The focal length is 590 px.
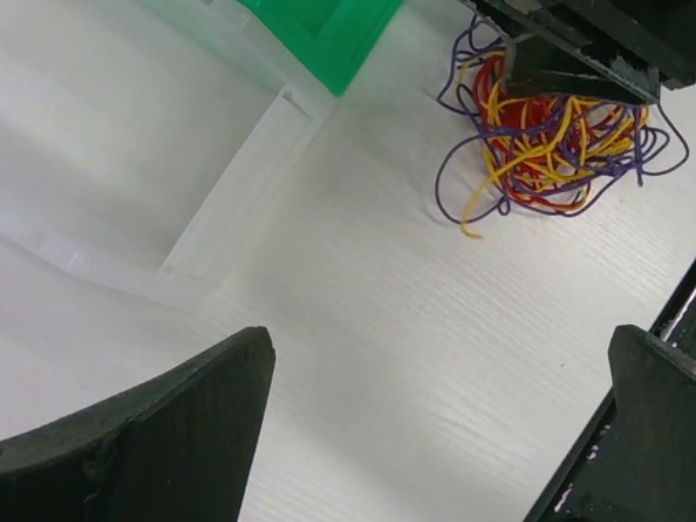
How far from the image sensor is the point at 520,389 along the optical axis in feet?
1.060

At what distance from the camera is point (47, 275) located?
0.317 metres

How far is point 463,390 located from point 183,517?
23.9cm

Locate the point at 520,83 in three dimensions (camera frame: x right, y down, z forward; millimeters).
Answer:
(75, -77, 247)

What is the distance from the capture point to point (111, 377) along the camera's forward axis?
319 mm

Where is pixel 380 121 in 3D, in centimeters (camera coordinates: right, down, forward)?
(1.8, -7.4, 31.5)

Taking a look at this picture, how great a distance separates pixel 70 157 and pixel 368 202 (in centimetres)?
14.6

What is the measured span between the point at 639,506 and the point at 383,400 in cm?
16.5

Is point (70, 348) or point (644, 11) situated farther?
point (70, 348)

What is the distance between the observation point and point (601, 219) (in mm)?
319

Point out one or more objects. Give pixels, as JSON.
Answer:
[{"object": "cables", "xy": [556, 150]}]

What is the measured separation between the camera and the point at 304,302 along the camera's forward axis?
12.55 inches

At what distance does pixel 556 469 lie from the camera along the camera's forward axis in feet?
1.068

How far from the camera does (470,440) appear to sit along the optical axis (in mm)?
324

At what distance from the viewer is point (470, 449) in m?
0.324

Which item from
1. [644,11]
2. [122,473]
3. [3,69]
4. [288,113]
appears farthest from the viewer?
[3,69]

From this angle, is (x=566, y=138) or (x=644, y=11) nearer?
(x=644, y=11)

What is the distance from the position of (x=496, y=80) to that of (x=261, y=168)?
13.2 centimetres
